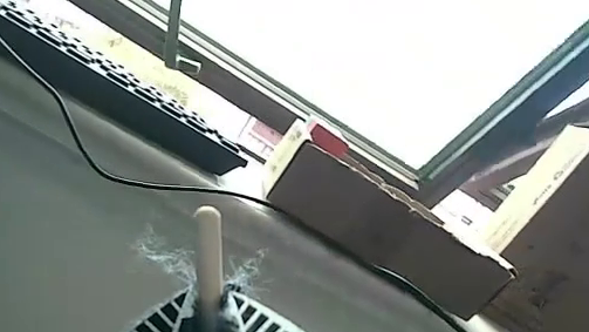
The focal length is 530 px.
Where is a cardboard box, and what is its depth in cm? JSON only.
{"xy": [385, 229], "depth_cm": 37.5}
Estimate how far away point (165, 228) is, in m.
0.390
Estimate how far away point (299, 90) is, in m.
0.742
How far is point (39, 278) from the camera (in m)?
0.401
